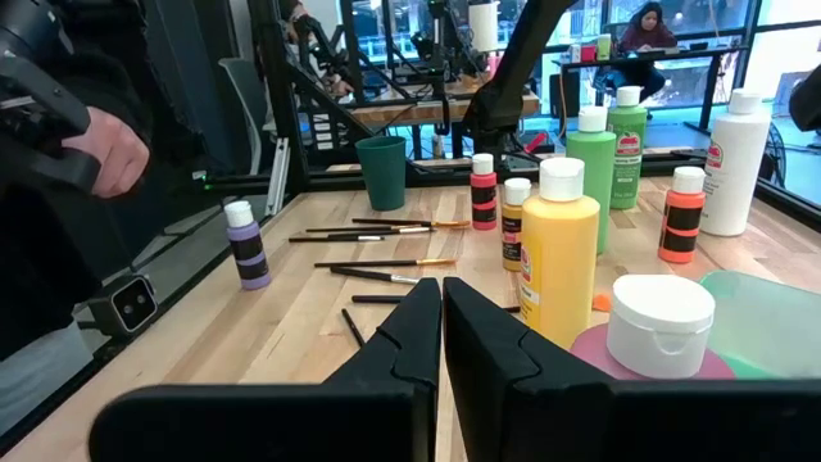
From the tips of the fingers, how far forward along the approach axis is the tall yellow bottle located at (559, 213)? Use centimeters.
Something like 15 centimeters.
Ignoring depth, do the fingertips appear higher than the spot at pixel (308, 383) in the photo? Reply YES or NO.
YES.
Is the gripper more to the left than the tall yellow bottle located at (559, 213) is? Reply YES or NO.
YES
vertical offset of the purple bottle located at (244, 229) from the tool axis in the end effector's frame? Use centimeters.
Move 10 centimeters down.
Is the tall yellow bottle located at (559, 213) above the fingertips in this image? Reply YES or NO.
YES.
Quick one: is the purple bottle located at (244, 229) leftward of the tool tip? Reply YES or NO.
YES
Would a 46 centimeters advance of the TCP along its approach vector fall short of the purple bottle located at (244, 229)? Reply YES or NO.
NO
